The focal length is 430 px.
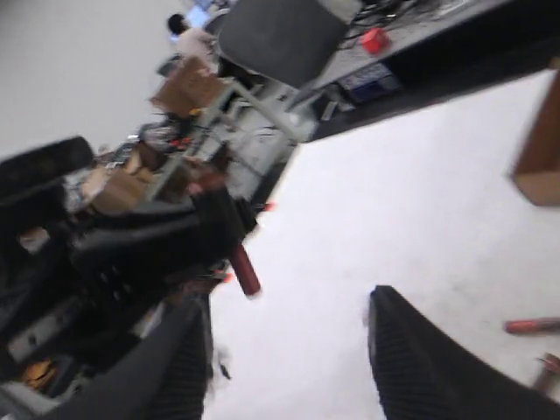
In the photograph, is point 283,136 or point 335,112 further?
point 283,136

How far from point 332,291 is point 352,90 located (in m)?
0.456

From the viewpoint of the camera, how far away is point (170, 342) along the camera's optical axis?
8.9 centimetres

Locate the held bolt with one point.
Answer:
(243, 269)

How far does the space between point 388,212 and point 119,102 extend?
309.4 cm

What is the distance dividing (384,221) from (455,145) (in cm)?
13.7

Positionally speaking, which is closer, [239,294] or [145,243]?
[145,243]

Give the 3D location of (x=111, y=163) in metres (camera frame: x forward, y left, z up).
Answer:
(2.303, 0.922, 0.150)

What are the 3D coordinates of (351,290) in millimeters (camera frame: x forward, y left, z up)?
(541, -85, -125)

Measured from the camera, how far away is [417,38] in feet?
2.314

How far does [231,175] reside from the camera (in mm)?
2712

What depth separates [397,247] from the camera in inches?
20.83

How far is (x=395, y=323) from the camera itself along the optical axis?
0.301 feet

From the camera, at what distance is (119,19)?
10.691 ft

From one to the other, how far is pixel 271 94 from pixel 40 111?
66.55 inches

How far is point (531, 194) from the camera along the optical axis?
0.411 m

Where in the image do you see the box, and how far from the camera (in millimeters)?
(538,153), 408 millimeters

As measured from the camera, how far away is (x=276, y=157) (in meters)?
2.631

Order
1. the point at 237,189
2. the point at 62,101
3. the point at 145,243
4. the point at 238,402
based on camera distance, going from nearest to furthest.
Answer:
the point at 145,243, the point at 238,402, the point at 237,189, the point at 62,101
